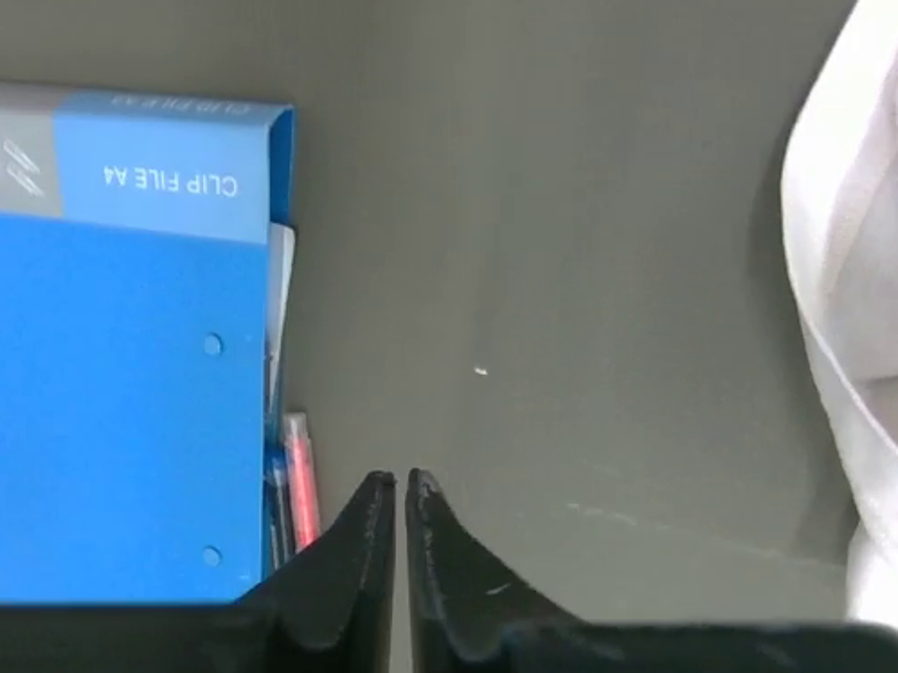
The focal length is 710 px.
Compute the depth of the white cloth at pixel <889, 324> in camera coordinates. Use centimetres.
19.5 centimetres
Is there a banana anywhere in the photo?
No
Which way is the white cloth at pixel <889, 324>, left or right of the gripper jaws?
right
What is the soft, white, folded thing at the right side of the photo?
A piece of fabric
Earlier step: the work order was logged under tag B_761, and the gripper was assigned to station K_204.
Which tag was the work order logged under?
B_761
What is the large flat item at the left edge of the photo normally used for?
Holding papers
